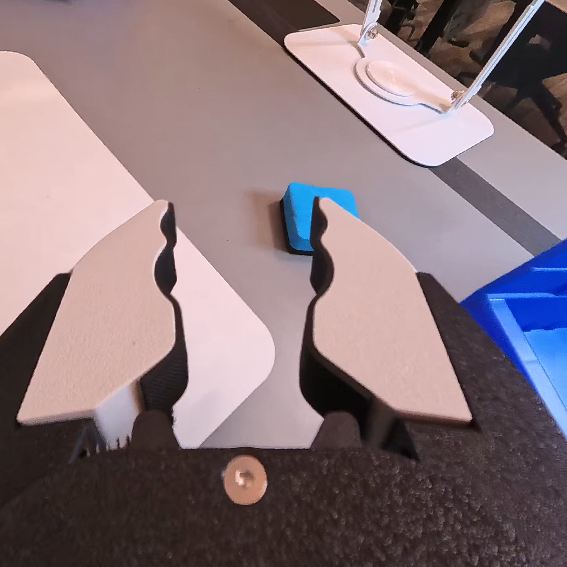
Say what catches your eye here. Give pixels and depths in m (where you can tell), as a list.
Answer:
- blue eraser (304, 215)
- grey table (187, 56): 0.314 m

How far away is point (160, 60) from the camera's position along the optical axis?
29.9cm

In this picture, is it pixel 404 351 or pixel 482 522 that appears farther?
pixel 404 351

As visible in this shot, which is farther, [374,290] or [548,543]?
[374,290]

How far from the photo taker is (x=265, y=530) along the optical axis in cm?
5.1

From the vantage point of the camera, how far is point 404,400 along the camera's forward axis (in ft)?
0.229

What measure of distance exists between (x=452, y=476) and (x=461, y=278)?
258 millimetres

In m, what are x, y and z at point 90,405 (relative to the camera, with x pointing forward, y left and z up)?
(0.063, 0.034, -0.020)

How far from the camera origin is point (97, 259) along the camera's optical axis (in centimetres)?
9.2

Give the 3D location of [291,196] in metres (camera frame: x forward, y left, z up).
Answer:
(0.246, -0.005, 0.063)

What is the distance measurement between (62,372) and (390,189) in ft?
0.981

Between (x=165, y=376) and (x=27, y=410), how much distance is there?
2.3cm

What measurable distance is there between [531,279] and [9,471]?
0.760 ft

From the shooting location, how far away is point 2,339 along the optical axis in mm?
71

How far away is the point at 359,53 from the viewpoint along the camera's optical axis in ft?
1.341

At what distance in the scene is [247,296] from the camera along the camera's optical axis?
0.739 ft

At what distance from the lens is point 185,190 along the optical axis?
9.62 inches
